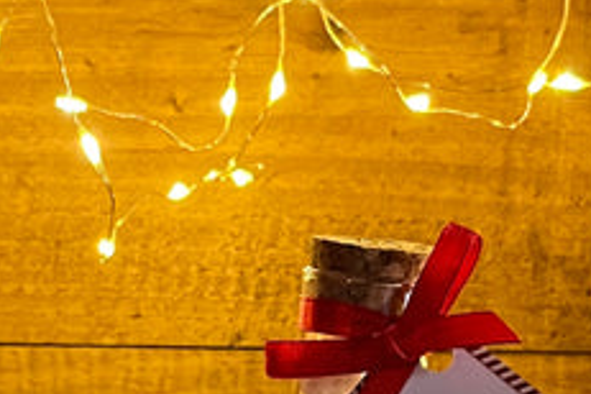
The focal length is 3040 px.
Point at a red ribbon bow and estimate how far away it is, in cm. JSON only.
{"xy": [395, 333], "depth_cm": 55.2}
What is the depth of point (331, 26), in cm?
75.2
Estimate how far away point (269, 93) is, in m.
0.758
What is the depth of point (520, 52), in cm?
75.6
